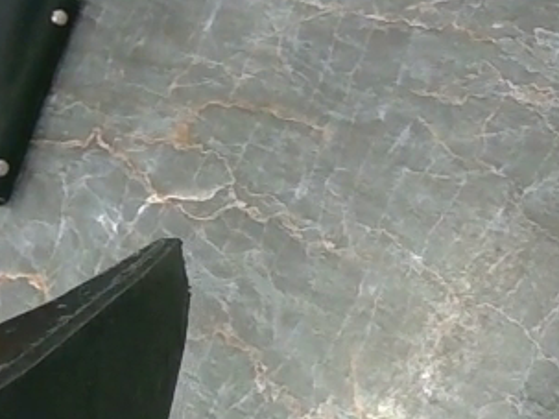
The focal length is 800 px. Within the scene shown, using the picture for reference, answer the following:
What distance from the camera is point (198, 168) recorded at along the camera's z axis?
0.329m

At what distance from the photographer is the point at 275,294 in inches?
11.64

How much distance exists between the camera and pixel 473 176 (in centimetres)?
26.6

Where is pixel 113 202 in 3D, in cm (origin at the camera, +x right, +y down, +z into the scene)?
(-6.7, -0.4, 34.7)

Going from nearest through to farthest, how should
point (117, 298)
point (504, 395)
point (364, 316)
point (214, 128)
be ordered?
point (117, 298) → point (504, 395) → point (364, 316) → point (214, 128)

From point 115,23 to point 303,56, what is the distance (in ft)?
0.342

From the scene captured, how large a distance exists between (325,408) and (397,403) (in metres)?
0.027

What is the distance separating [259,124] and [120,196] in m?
0.069

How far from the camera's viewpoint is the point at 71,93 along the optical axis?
1.235 feet

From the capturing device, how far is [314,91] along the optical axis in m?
0.308

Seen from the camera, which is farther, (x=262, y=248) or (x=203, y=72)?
(x=203, y=72)

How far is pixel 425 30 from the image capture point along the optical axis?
288mm

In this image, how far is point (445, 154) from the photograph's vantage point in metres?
0.273

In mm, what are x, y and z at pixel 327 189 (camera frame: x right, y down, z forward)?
(19, -8, 295)

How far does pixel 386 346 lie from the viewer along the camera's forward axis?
26.9cm

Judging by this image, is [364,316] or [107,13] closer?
[364,316]

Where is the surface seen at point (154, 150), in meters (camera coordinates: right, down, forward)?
(-0.050, -0.025, 0.343)

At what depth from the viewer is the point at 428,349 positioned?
260 mm

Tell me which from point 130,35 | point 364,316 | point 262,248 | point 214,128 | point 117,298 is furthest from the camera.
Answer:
point 130,35

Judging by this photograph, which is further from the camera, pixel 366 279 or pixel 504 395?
pixel 366 279

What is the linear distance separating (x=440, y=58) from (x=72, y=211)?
0.563 feet

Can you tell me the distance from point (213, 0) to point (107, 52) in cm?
5.7
